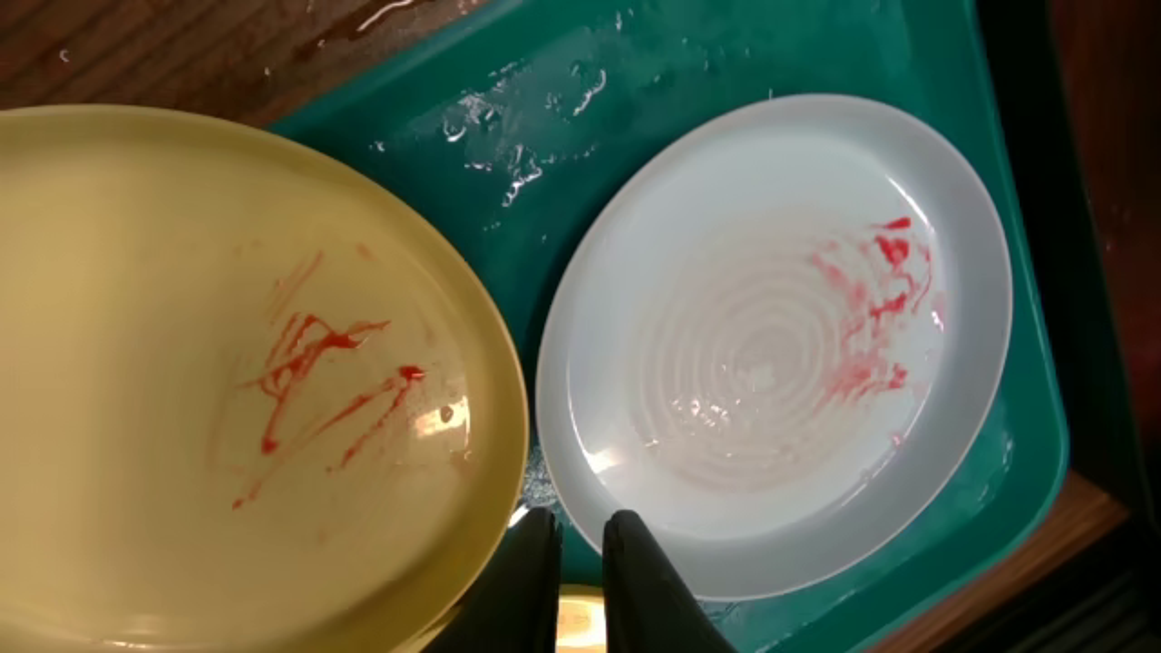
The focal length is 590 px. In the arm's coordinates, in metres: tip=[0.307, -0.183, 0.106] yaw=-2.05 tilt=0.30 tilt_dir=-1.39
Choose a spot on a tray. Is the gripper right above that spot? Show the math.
Tray: pixel (505, 124)
Going straight down, the gripper lands at: (511, 364)
Offset right in the picture ≈ 0.003 m
Offset up in the picture ≈ 0.069 m
Picture right, in the arm's axes = (cos(yaw), sin(yaw)) = (cos(-2.05), sin(-2.05)) = (-0.461, -0.887)
Picture up, in the arm's axes = (-sin(yaw), cos(yaw)) = (0.887, -0.461)
Move = offset right * picture right + offset up * picture up = 0.003 * (-0.461, -0.887) + 0.069 * (0.887, -0.461) = (0.060, -0.034) m
New position = tip + move = (0.307, -0.183) + (0.060, -0.034) = (0.367, -0.217) m
Distance to move = sqrt(0.060^2 + (-0.034)^2) = 0.069 m
Lined up (within 0.02 m)? 0.069 >= 0.02, so no
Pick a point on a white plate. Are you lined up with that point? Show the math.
White plate: pixel (775, 345)
Going straight down, the gripper lands at: (511, 364)
Offset right in the picture ≈ 0.103 m
Offset up in the picture ≈ -0.007 m (measured in the arm's xy plane; from this camera angle, the point appears above the landing spot)
Picture right, in the arm's axes = (cos(yaw), sin(yaw)) = (cos(-2.05), sin(-2.05)) = (-0.461, -0.887)
Picture up, in the arm's axes = (-sin(yaw), cos(yaw)) = (0.887, -0.461)
Move = offset right * picture right + offset up * picture up = 0.103 * (-0.461, -0.887) + (-0.007) * (0.887, -0.461) = (-0.054, -0.088) m
New position = tip + move = (0.307, -0.183) + (-0.054, -0.088) = (0.253, -0.271) m
Distance to move = sqrt((-0.054)^2 + (-0.088)^2) = 0.103 m
Lined up (within 0.02 m)? 0.103 >= 0.02, so no
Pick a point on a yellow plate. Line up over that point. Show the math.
Yellow plate: pixel (263, 436)
Going straight down, the gripper lands at: (511, 364)
Offset right in the picture ≈ -0.074 m
Offset up in the picture ≈ -0.024 m
Picture right, in the arm's axes = (cos(yaw), sin(yaw)) = (cos(-2.05), sin(-2.05)) = (-0.461, -0.887)
Picture up, in the arm's axes = (-sin(yaw), cos(yaw)) = (0.887, -0.461)
Move = offset right * picture right + offset up * picture up = -0.074 * (-0.461, -0.887) + (-0.024) * (0.887, -0.461) = (0.013, 0.077) m
New position = tip + move = (0.307, -0.183) + (0.013, 0.077) = (0.320, -0.106) m
Distance to move = sqrt(0.013^2 + 0.077^2) = 0.078 m
Lined up before moving (within 0.02 m)? 0.078 >= 0.02, so no
